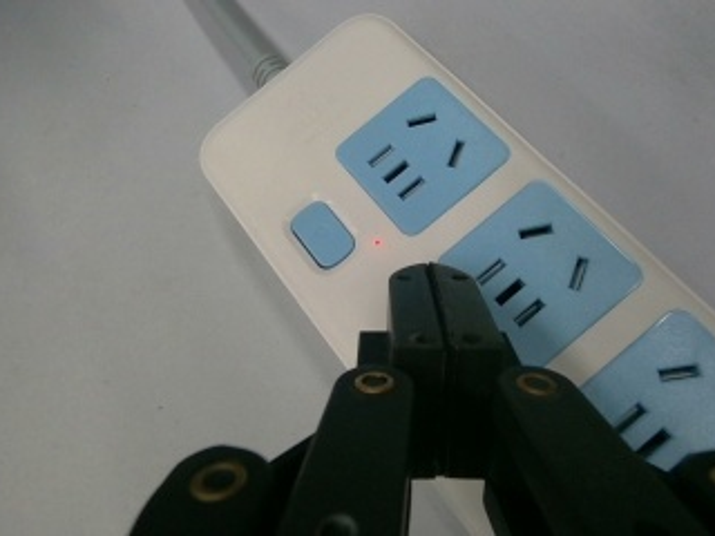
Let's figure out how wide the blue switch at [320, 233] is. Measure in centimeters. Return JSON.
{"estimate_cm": 1.2}

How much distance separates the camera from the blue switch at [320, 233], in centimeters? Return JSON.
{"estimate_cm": 12.6}

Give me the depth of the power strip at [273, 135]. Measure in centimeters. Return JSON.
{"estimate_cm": 13.7}

